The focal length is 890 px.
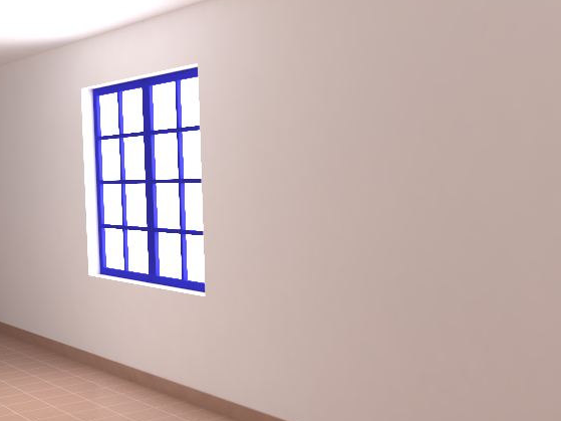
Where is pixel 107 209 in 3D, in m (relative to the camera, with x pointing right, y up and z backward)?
(-1.35, 0.01, -6.99)

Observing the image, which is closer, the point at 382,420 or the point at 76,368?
the point at 382,420

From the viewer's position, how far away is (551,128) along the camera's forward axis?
340cm

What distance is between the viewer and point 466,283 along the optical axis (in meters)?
3.79

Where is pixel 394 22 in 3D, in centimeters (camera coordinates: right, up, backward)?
(52, 85, -407)

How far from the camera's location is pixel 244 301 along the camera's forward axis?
5.18 meters

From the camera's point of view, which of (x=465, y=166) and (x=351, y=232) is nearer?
(x=465, y=166)

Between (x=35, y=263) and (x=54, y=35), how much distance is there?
2199mm

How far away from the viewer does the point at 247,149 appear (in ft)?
16.6

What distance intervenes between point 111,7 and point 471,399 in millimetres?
3247

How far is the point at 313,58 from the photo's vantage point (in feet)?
14.9

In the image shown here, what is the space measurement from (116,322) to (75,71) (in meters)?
1.96

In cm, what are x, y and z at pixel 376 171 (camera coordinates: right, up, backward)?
(46, 18, -421)

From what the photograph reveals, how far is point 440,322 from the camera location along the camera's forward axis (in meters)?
3.92

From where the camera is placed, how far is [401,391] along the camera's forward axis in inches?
163

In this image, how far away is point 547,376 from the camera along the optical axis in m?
3.47

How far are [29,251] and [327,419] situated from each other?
4.18 meters

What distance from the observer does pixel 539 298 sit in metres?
3.48

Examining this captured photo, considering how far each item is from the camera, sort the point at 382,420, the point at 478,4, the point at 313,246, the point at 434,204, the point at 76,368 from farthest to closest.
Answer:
the point at 76,368
the point at 313,246
the point at 382,420
the point at 434,204
the point at 478,4

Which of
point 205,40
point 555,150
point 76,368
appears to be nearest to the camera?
point 555,150

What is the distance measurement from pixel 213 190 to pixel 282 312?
952 millimetres

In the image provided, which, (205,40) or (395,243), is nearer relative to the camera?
(395,243)

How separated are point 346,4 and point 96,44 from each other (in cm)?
282
